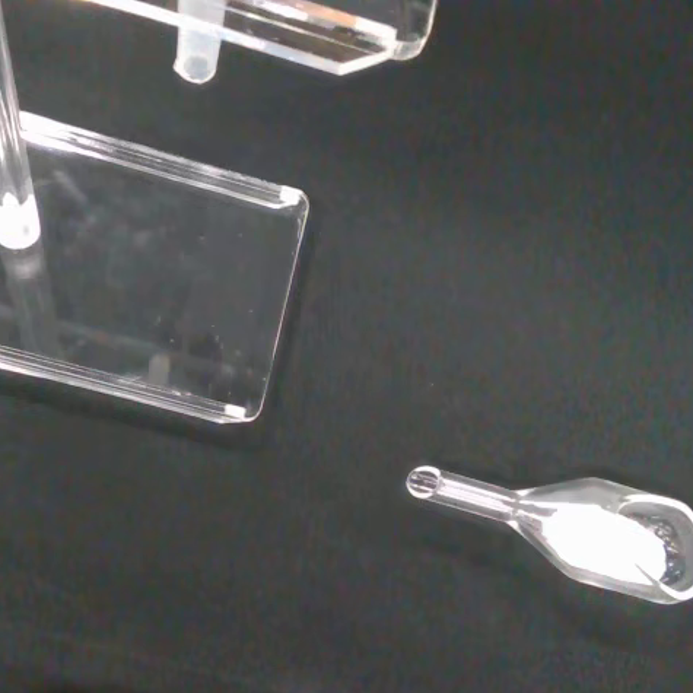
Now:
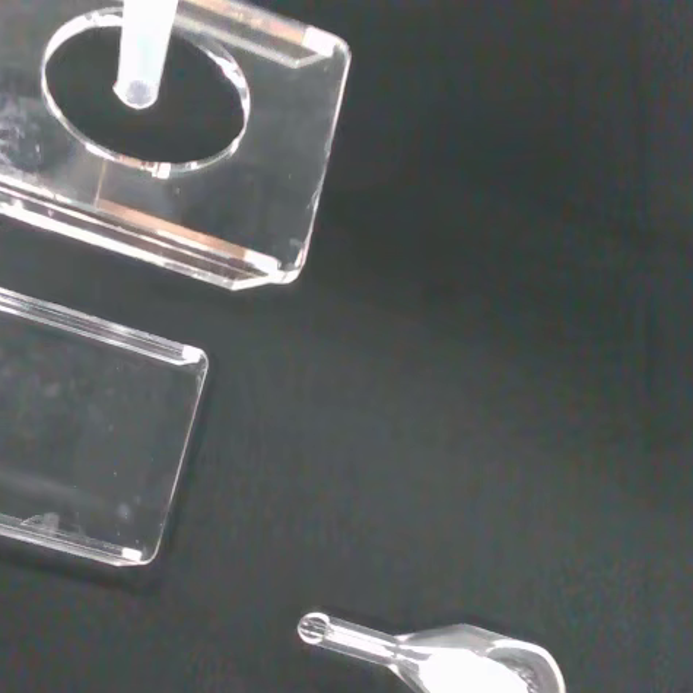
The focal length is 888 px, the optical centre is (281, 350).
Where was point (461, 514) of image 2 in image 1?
[589, 363]
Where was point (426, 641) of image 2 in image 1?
[550, 495]
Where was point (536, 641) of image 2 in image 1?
[674, 496]
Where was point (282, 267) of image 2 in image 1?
[401, 37]
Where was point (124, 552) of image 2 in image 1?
[227, 408]
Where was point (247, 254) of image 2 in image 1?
[357, 22]
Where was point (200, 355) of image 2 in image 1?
[299, 196]
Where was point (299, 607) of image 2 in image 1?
[409, 461]
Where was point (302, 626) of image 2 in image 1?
[411, 480]
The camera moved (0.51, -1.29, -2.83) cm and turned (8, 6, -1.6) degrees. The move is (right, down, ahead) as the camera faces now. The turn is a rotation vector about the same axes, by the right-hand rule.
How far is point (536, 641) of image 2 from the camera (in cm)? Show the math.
Match in image 1: (674, 496)
Lens distortion: small
Without the rotation = (674, 496) rotated by (-8, -6, 1.6) degrees = (572, 628)
Disparity in x = 572 - 536 = 36 px
Pixels from centre = 572 - 281 = 291 px
Depth = (focal length * move right - pixels from centre * move ahead) / disparity = (888 * 0.51 - 291 * (-2.83)) / 36 = (452.88 - (-823.53)) / 36 = 1276.41 / 36 = 35.5 cm
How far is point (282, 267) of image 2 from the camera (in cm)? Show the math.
Match in image 1: (401, 37)
Lens distortion: small
Without the rotation = (401, 37) rotated by (-8, -6, 1.6) degrees = (311, 175)
Disparity in y = 175 - 267 = -92 px
Pixels from centre = 175 - 350 = -175 px
Depth = (focal length * move down - pixels from centre * move ahead) / disparity = (888 * (-1.29) - (-175) * (-2.83)) / (-92) = (-1145.52 - 495.25) / (-92) = -1640.77 / (-92) = 17.8 cm
